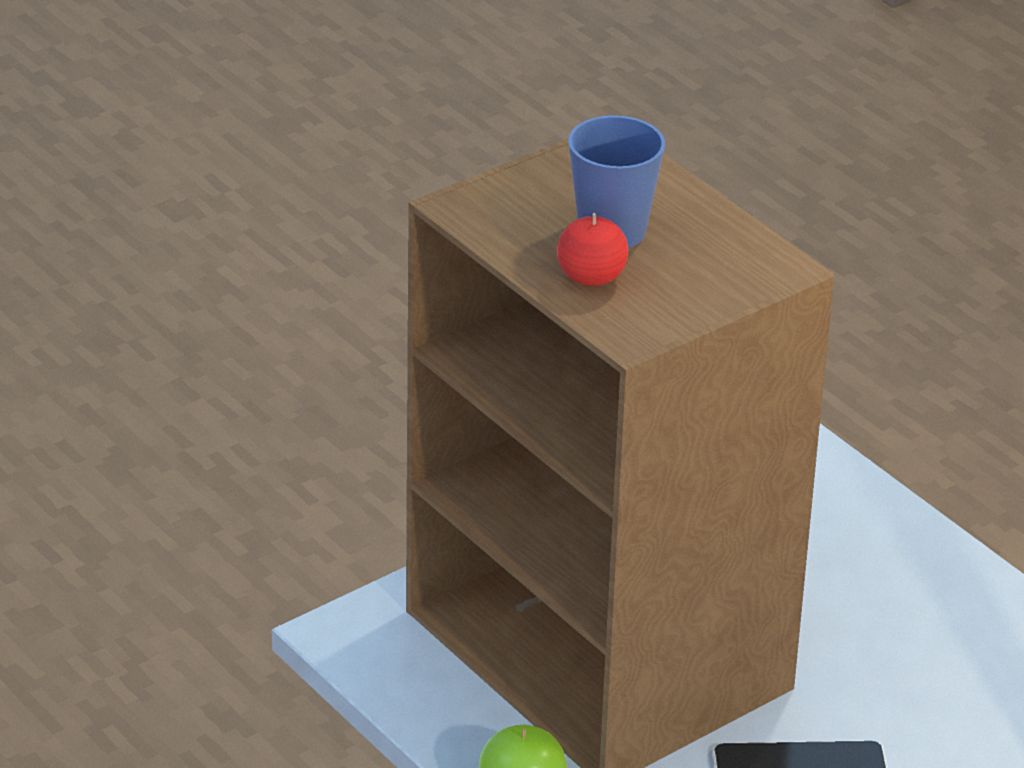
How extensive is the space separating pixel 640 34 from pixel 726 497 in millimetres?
2527

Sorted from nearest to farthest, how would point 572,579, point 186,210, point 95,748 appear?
point 572,579, point 95,748, point 186,210

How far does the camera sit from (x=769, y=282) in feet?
9.714

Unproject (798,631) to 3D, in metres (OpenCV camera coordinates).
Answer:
(0.266, 0.230, 3.210)

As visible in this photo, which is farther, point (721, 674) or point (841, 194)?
point (841, 194)

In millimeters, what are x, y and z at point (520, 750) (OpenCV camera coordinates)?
(8, 326, 3075)

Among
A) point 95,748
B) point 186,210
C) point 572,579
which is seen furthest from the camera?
point 186,210

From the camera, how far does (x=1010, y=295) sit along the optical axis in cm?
492.6

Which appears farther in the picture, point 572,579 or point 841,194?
point 841,194

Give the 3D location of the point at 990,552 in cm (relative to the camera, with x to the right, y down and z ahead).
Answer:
(47.3, 16.7, 342.2)

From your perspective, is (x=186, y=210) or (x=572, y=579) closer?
(x=572, y=579)

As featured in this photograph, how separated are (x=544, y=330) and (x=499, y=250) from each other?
0.189 meters

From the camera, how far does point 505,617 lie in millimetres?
3316

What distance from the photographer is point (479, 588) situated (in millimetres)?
3349

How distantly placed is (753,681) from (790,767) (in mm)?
94

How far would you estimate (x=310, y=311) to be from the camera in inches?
191.15

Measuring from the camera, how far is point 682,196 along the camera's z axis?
10.050ft

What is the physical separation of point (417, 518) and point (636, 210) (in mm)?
446

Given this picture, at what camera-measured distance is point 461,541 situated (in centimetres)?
331.8

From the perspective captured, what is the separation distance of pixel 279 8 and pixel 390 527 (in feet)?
4.313

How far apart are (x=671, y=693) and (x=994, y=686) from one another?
33.8cm

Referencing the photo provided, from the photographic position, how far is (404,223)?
503.5 cm

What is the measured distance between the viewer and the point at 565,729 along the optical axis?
10.472 ft
